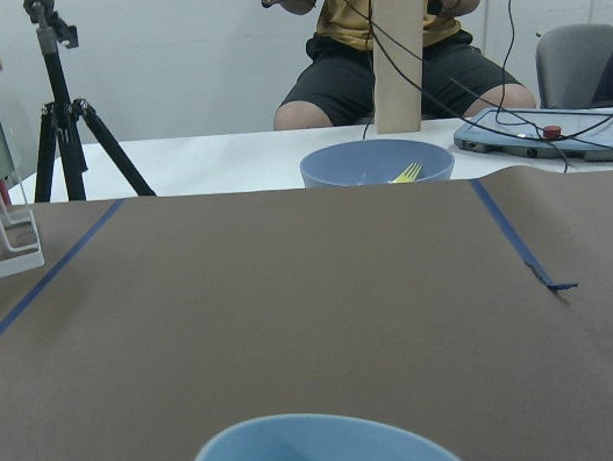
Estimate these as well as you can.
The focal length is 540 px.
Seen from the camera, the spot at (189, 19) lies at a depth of 230.2 cm.
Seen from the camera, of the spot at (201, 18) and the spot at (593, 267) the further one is the spot at (201, 18).
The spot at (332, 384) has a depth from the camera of 31.5 cm.
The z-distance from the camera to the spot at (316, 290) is 41.3 cm.
